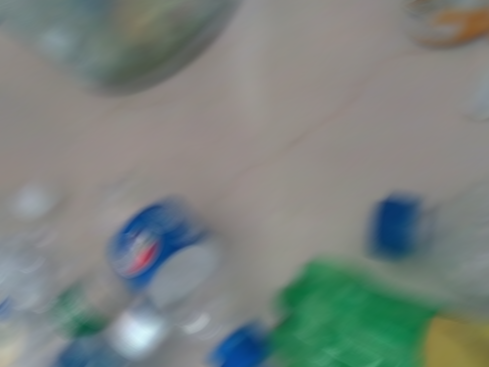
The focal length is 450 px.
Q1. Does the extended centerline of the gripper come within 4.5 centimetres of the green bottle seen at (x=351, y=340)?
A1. no

